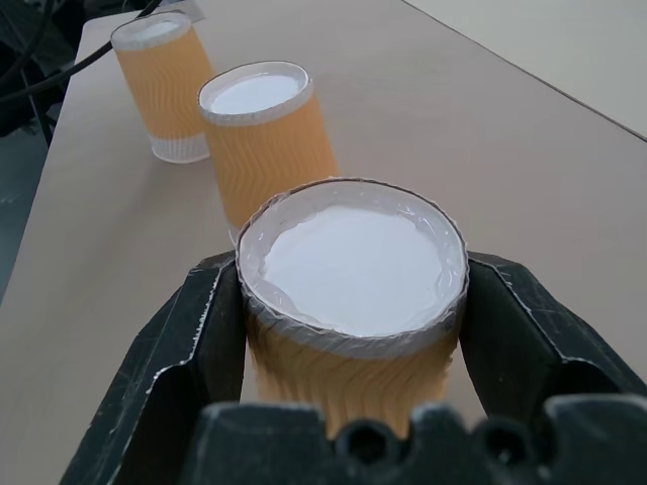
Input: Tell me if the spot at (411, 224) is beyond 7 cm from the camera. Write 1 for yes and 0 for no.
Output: 1
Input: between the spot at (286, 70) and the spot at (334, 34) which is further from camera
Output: The spot at (334, 34)
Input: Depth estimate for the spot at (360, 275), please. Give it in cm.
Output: 9.0 cm
